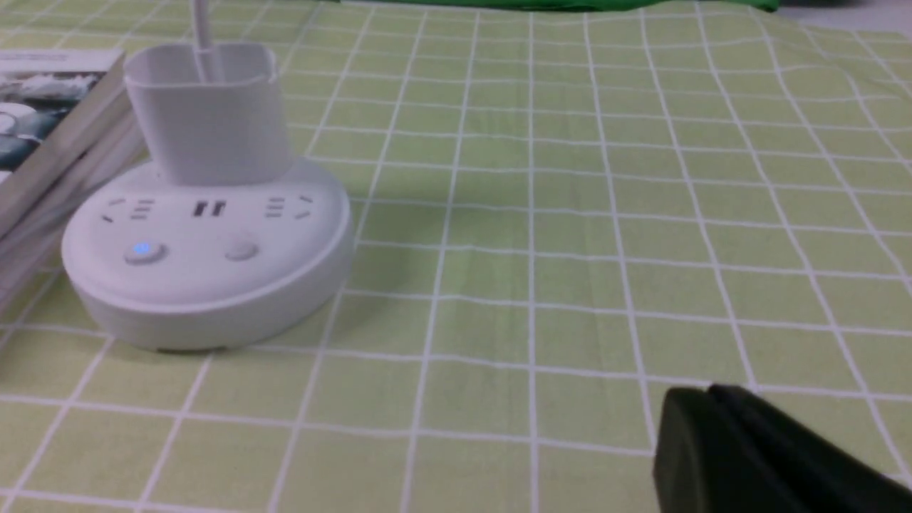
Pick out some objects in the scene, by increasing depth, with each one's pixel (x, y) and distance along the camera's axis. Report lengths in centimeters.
- white lamp base: [157, 263]; 29.1 cm
- magazine: [33, 104]; 38.0 cm

